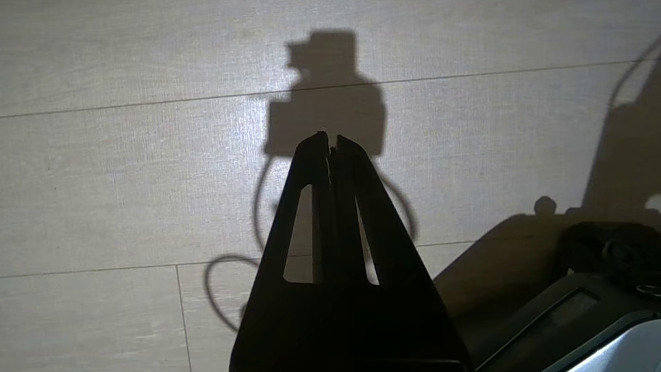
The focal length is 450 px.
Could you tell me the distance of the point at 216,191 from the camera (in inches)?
21.05

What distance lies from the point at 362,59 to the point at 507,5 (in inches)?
6.84

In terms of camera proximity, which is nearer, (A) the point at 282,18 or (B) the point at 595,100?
(A) the point at 282,18

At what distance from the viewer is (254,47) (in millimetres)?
504

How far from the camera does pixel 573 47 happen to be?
0.531m

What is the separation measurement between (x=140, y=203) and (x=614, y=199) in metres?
0.578

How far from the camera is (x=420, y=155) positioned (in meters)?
0.543

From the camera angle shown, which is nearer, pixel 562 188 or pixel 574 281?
pixel 574 281

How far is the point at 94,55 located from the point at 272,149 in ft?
0.772

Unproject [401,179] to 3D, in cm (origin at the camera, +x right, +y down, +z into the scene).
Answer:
(8.4, -0.8, 54.7)

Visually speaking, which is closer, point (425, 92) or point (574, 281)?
point (574, 281)

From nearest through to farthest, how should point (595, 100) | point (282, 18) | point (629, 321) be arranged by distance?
point (629, 321) → point (282, 18) → point (595, 100)

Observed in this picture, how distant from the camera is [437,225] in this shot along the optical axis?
0.562 metres

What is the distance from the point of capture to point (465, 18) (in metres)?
0.515

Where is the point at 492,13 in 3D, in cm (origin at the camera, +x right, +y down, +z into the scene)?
(18.3, -19.7, 51.6)

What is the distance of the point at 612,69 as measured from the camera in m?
0.540

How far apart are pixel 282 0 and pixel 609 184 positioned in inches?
17.64

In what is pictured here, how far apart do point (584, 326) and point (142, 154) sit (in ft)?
1.554

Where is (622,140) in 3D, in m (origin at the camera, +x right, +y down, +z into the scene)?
(0.346, -0.055, 0.558)

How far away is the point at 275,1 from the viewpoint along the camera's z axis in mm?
496

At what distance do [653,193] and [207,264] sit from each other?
0.553 m

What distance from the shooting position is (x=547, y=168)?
21.96 inches

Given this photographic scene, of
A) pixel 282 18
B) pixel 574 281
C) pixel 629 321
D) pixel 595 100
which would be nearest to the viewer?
pixel 629 321
